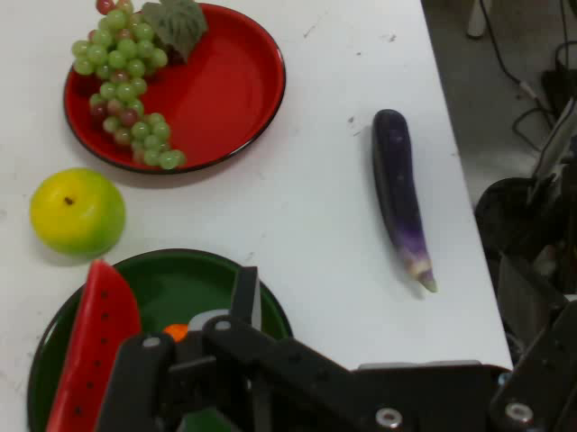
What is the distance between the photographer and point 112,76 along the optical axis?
0.57 meters

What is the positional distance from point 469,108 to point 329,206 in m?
1.21

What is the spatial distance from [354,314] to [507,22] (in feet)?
5.22

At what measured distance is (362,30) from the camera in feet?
2.18

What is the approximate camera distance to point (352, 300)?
49.9 centimetres

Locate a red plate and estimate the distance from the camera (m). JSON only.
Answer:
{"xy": [225, 98], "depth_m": 0.612}

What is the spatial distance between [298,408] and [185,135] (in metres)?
0.51

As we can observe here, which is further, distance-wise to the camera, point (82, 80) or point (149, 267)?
point (82, 80)

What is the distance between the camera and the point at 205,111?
605 mm

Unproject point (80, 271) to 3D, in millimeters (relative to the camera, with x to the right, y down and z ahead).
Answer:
(-198, 53, 522)

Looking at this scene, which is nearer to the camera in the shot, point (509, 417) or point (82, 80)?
point (509, 417)

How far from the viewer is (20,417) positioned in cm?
46.0

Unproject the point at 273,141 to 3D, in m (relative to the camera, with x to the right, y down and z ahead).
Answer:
(-0.017, -0.080, 0.588)

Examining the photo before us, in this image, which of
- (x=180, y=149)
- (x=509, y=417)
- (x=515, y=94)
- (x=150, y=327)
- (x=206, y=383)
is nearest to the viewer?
(x=509, y=417)

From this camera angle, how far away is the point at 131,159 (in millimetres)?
563

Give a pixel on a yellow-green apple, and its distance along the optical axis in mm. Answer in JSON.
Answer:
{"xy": [78, 213], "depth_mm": 484}

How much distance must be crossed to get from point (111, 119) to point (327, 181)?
0.23 m

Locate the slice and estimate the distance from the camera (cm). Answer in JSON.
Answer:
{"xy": [91, 351], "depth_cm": 42.4}

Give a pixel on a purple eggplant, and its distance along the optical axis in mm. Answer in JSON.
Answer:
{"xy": [400, 193], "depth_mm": 509}

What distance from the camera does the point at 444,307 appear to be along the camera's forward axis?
1.616 ft

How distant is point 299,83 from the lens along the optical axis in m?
0.63
